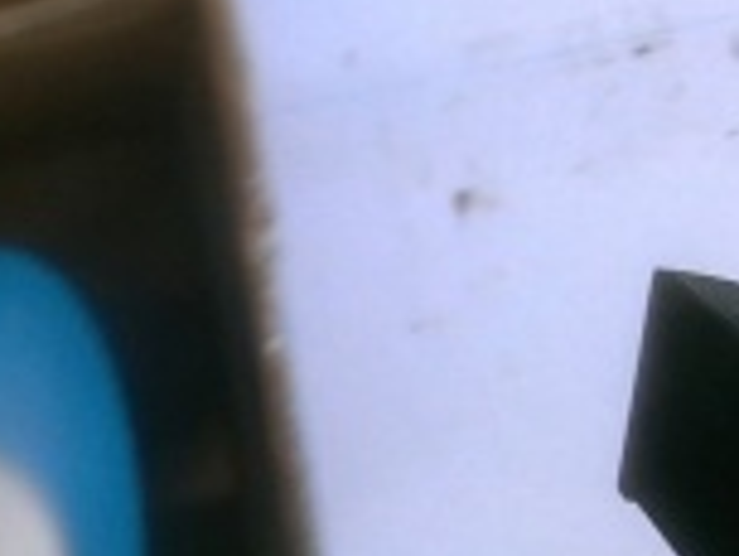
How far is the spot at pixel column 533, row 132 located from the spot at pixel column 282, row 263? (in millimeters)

91 mm

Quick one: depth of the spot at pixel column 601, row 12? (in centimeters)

35.8 cm

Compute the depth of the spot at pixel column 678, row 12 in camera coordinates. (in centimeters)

36.3 cm

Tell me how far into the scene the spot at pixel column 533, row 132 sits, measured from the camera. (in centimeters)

35.2 cm

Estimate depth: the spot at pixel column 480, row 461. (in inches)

13.5 in

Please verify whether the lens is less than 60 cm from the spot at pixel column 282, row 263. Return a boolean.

true

